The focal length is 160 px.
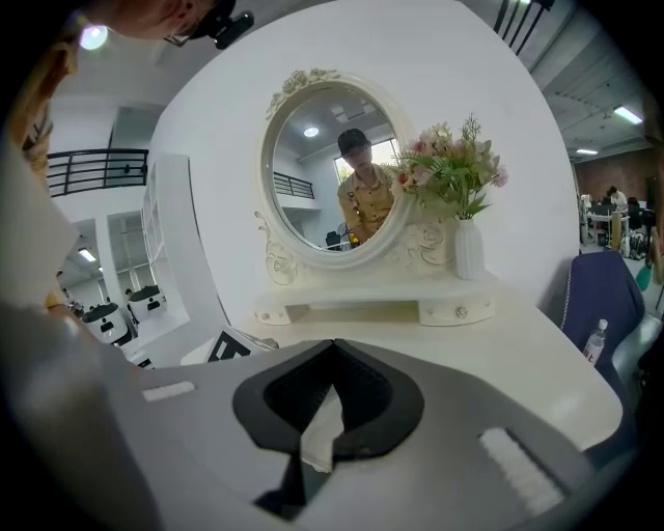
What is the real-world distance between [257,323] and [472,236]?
715mm

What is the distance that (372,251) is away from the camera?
0.42 metres

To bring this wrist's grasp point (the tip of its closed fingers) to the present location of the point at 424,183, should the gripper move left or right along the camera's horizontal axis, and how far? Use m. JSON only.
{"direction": "right", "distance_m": 0.171}

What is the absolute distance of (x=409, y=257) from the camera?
1.294 ft

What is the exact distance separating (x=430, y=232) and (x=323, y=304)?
0.41 metres

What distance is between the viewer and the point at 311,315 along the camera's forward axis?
52.4cm

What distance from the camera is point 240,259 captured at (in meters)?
0.69

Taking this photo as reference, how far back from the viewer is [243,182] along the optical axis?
0.56m

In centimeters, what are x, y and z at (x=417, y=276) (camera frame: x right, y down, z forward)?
(22.5, 3.5, 38.7)

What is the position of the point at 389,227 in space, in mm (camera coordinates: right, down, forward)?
(147, -94, 391)

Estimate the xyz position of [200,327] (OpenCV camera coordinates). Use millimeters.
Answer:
(-871, 420, 804)

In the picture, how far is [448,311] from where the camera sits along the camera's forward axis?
0.27 metres

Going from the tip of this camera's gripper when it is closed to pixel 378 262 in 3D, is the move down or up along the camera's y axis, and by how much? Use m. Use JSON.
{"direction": "up", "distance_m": 0.054}

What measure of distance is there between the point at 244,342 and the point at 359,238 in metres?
0.40

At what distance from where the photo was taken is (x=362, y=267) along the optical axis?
1.493 ft

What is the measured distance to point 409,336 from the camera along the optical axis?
30.1 centimetres

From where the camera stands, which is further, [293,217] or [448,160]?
[293,217]

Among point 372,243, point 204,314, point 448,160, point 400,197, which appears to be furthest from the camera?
point 204,314

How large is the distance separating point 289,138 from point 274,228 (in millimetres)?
333

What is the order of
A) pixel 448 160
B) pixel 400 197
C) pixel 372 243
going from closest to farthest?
pixel 448 160 → pixel 400 197 → pixel 372 243

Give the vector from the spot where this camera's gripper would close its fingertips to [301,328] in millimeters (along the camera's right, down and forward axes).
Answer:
(-92, 148, 351)

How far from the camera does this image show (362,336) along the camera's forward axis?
1.158 ft

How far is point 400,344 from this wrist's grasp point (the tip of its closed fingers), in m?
0.26

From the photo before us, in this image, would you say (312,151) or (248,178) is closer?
(312,151)

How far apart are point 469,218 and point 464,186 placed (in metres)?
0.07

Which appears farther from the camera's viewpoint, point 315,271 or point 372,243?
point 315,271

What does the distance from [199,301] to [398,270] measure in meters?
1.17
